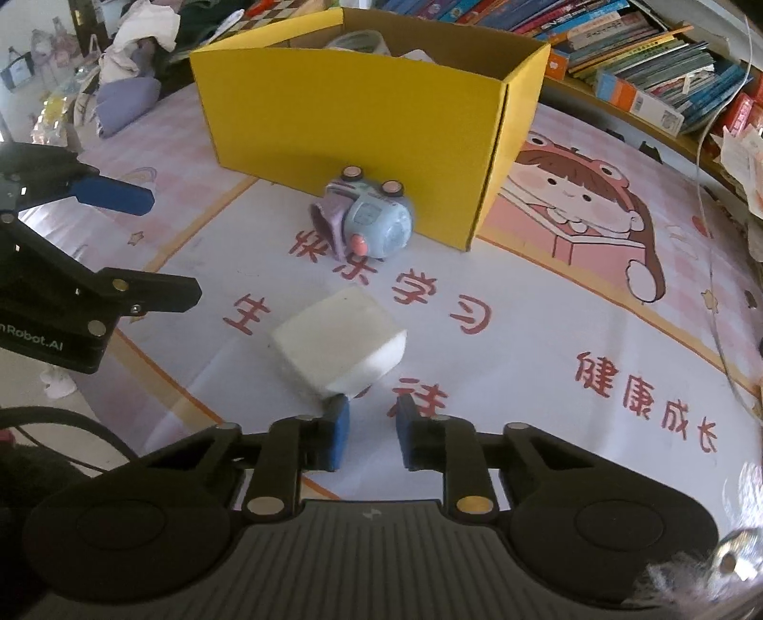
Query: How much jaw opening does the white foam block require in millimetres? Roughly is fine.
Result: About 50 mm
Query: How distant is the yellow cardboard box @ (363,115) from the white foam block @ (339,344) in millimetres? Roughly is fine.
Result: About 131 mm
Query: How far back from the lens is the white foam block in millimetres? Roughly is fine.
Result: About 158 mm
